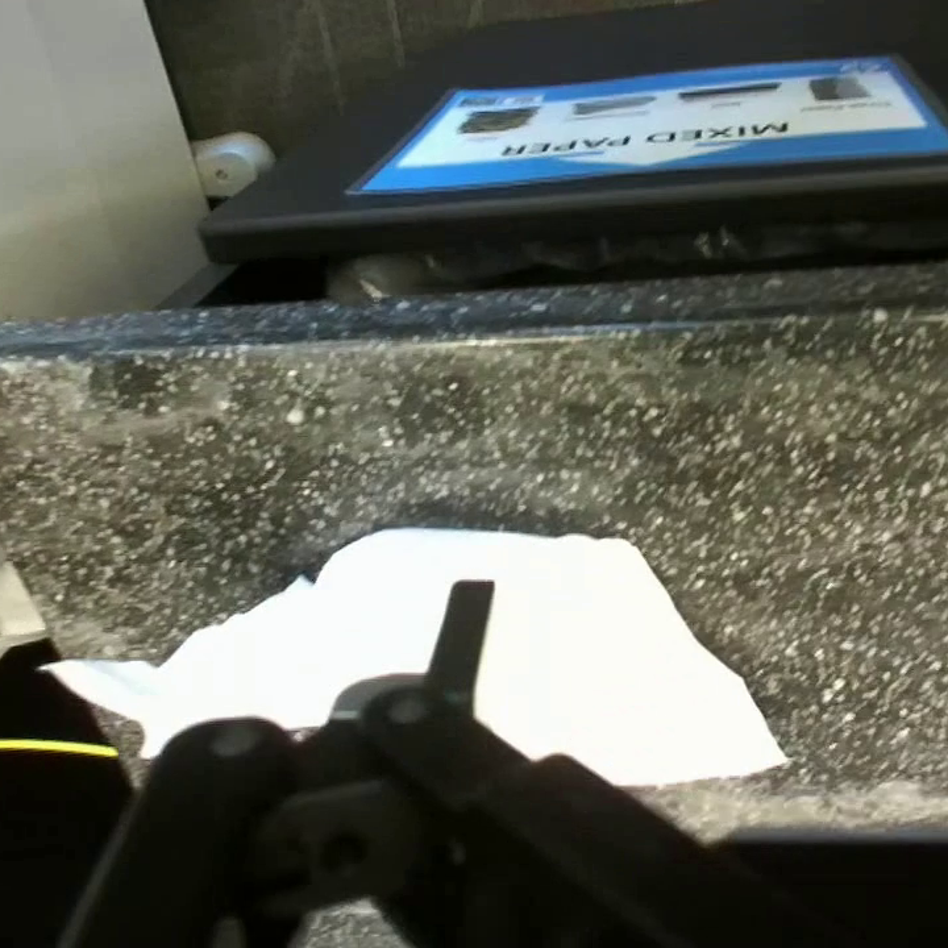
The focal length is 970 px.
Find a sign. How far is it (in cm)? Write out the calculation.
Location: (831, 109)
Edge pixels: (406, 141), (933, 104)
Apparent size = sqrt((933 - 406)**2 + (141 - 104)**2) = 528 px
Actual size ~ 28.6 cm
Depth = focal length * actual size / apparent size = 970 * 28.6 / 528 = 52.5 cm
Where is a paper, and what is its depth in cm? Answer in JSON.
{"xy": [608, 693], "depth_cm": 32.1}
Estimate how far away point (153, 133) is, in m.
1.019
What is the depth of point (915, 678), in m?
0.335
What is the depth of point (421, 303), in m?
0.307
